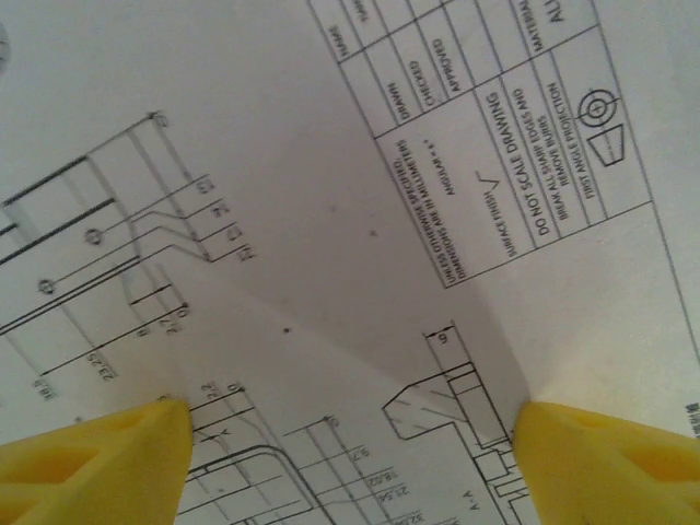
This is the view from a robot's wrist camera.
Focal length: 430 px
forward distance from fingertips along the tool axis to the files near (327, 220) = 0.5cm
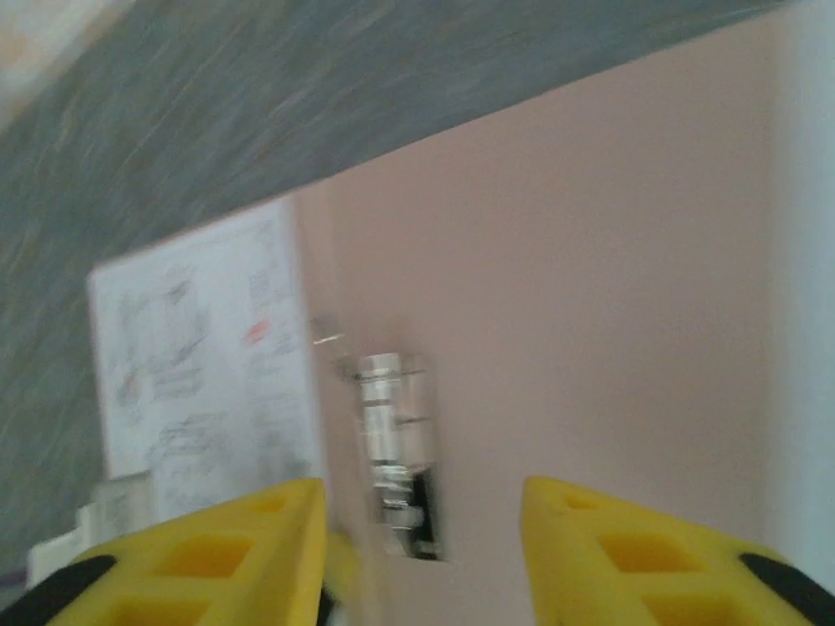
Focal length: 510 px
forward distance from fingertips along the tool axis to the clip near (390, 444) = 13.6cm
